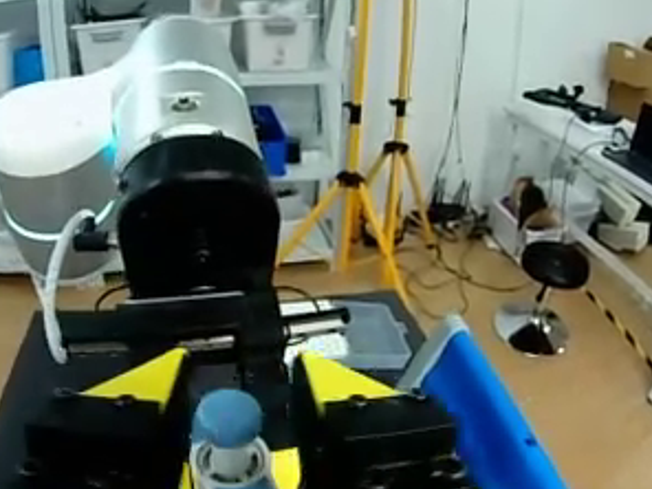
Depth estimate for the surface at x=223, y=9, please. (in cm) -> 171.9cm.
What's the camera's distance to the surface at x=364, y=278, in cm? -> 229.8cm.
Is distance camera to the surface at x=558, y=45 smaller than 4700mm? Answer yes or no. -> Yes.
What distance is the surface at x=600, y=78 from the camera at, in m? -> 2.741m.
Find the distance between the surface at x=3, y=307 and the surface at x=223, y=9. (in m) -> 1.673m.
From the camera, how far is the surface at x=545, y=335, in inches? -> 74.6in.
